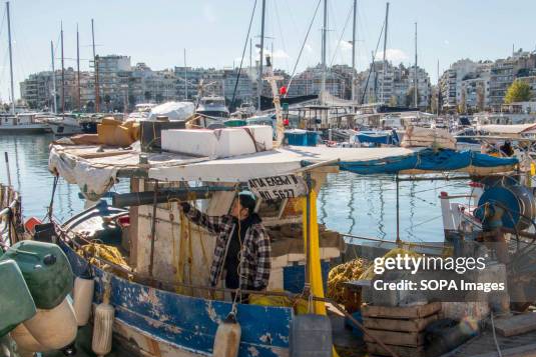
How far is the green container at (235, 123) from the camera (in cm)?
952.0
